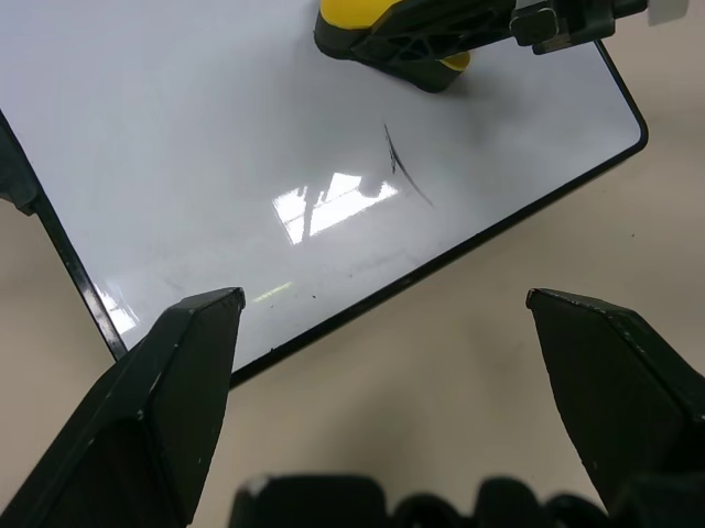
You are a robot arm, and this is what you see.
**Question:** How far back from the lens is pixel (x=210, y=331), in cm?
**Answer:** 8.1cm

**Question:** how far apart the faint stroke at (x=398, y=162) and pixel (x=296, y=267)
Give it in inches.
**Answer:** 2.5in

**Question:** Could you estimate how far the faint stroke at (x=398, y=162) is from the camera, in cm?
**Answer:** 18.3cm

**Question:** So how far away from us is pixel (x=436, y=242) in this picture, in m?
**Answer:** 0.178m

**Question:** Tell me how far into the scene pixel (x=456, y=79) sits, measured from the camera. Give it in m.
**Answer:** 0.195m

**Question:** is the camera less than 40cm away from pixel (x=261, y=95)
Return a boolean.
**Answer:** True

